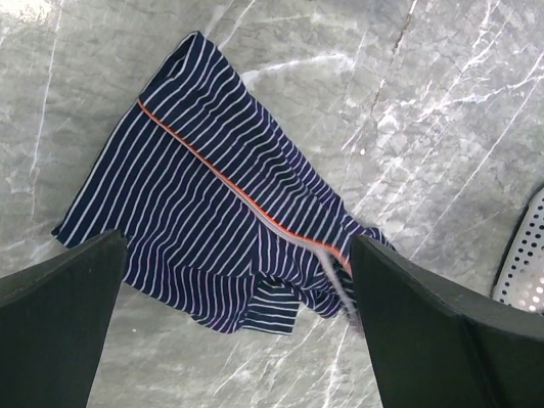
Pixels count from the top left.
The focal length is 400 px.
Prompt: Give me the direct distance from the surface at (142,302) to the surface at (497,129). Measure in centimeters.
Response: 38.8cm

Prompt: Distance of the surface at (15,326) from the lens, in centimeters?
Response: 8.0cm

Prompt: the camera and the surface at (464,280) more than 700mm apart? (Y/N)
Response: N

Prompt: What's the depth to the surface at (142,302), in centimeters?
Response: 26.2cm

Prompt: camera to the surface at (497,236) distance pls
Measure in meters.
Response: 0.492m

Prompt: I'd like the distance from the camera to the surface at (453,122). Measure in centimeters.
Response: 38.2cm

